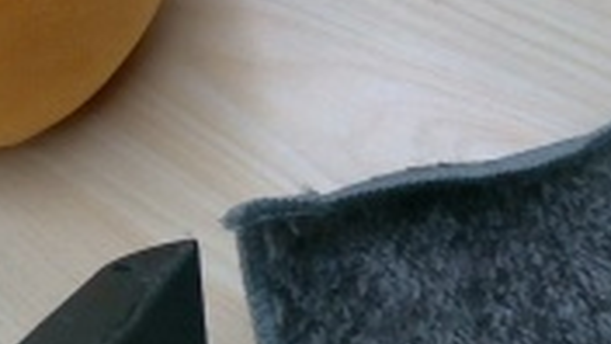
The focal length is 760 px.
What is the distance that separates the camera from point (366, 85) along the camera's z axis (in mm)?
227

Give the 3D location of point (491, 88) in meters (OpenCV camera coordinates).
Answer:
(0.055, -0.024, 0.219)

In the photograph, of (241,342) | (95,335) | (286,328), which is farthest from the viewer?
(241,342)

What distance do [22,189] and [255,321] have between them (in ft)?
0.321

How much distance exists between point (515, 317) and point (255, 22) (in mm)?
133

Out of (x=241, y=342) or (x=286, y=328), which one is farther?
(x=241, y=342)

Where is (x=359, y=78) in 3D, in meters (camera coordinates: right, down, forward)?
(0.017, -0.028, 0.229)

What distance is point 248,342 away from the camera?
7.56 inches

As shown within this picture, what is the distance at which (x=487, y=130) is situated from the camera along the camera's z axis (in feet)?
0.694

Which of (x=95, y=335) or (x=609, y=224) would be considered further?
(x=609, y=224)

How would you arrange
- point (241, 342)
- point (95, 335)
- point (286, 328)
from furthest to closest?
point (241, 342), point (286, 328), point (95, 335)

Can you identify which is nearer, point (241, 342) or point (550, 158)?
point (550, 158)

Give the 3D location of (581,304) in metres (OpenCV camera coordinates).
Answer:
(0.060, 0.029, 0.156)

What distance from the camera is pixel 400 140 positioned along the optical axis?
0.215 meters

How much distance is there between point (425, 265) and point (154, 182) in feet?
0.300

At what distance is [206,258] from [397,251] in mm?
63

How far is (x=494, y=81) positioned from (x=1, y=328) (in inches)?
5.93

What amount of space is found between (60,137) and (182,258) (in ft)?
0.508

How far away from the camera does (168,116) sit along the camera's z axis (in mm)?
233

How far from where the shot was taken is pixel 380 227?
0.164 metres

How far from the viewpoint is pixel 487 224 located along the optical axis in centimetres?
16.7

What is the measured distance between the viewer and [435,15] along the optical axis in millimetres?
236

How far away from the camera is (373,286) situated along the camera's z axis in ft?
0.532
